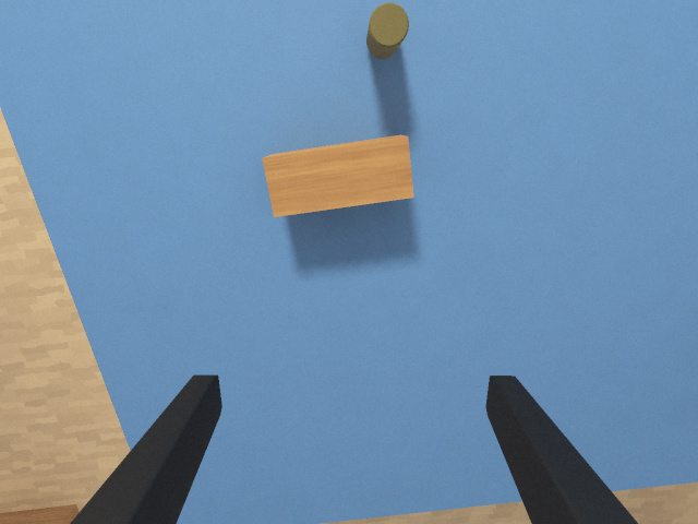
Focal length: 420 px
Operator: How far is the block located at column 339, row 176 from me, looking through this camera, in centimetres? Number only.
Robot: 30.3
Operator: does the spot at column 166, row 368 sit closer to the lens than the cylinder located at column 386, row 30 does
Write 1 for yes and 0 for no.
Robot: 0
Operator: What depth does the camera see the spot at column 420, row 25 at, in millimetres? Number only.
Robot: 315
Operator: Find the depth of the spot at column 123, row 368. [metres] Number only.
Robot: 0.406
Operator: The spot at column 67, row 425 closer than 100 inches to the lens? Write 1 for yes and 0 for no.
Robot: 1
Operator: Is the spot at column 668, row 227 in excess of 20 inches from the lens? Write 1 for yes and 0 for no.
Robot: 0
